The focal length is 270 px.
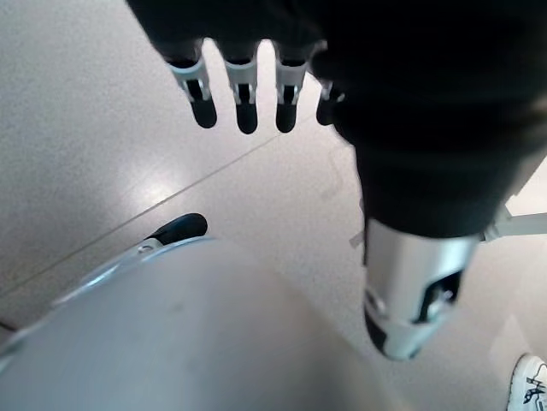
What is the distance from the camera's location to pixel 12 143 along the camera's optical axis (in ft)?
1.83

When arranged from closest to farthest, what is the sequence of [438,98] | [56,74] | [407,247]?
[438,98]
[407,247]
[56,74]

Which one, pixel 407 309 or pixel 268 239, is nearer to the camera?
pixel 407 309

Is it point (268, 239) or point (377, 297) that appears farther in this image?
point (268, 239)

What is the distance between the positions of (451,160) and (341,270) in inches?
25.79

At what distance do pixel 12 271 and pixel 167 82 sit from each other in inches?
20.70

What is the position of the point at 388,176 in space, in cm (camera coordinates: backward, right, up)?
(-7.1, 2.9, 1.1)

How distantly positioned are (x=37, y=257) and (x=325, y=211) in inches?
24.98

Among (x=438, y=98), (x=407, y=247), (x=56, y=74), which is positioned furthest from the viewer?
(x=56, y=74)

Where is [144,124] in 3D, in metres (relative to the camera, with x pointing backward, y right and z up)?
(-0.636, -0.318, 0.224)

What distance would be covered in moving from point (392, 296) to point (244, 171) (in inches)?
24.25

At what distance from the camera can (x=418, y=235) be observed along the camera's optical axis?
0.08 m

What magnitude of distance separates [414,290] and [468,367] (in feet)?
3.05

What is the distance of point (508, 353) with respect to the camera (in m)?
0.81

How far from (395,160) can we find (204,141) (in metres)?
0.66

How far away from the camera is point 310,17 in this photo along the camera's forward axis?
0.214 ft

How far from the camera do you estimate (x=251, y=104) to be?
0.19m

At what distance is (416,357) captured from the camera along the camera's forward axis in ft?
2.33

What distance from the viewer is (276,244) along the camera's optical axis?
2.145 ft

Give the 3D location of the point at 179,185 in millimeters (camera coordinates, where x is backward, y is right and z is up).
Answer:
(-626, -231, 79)

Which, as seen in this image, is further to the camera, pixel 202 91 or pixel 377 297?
pixel 202 91

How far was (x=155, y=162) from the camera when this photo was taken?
0.62 metres

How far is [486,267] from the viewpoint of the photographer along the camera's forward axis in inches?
33.10
